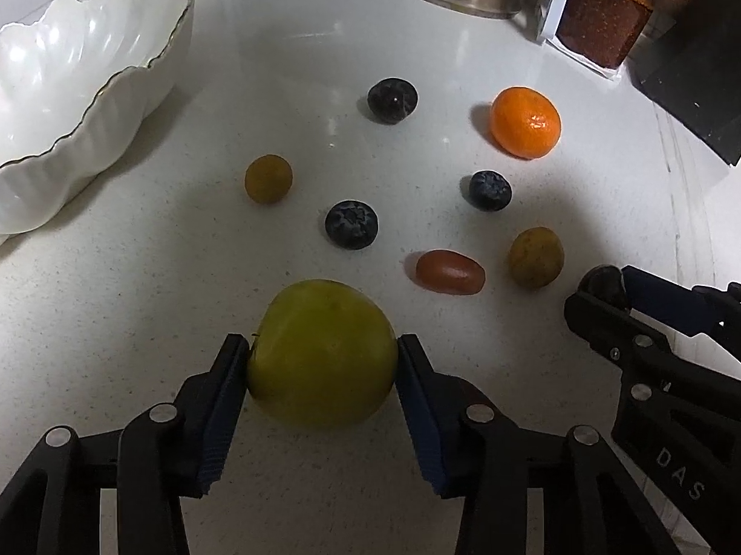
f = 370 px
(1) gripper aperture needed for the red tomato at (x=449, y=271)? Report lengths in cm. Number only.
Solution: 1.7
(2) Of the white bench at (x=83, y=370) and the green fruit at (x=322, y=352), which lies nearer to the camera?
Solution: green fruit
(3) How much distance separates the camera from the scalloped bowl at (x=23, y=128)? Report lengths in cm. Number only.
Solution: 21.1
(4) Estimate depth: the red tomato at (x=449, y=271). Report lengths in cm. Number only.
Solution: 14.3
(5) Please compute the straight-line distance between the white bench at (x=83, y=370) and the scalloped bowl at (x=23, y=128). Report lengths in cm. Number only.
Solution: 21.2
